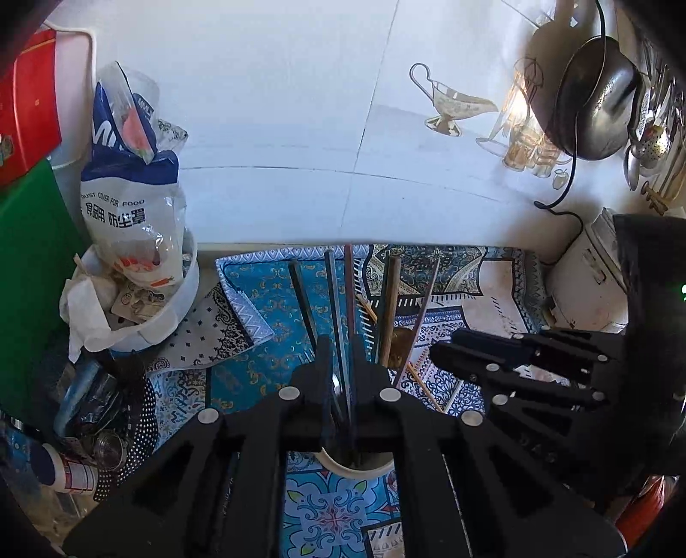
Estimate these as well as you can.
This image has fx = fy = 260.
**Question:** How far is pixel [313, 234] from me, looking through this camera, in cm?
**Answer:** Approx. 38.3 centimeters

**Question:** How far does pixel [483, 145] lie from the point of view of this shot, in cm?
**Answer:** Approx. 29.3 centimeters

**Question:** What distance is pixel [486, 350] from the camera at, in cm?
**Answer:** Approx. 14.0 centimeters

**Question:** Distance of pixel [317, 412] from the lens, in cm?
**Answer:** Approx. 7.3 centimeters

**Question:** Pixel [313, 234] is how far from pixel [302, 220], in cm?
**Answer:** Approx. 3.0 centimeters

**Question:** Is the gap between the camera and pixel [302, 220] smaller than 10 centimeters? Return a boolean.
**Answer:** False

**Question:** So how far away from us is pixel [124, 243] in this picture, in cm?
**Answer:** Approx. 18.5 centimeters

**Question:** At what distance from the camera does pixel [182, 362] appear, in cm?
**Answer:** Approx. 25.4 centimeters

